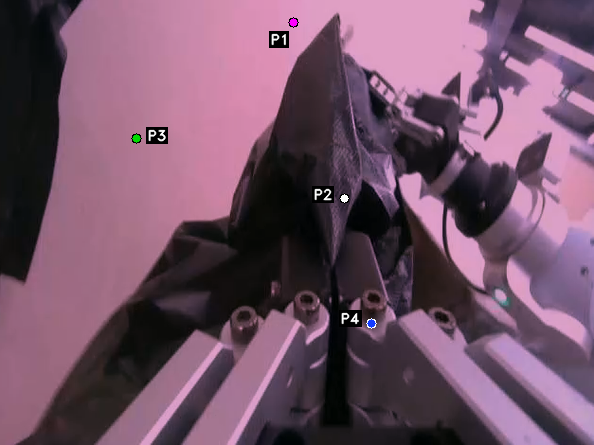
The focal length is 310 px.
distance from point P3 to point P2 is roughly 47.1 cm
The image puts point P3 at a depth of 48.7 cm.
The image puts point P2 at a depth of 12.0 cm.
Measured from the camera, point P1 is 69.7 cm away.
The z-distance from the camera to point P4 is 9.1 cm.
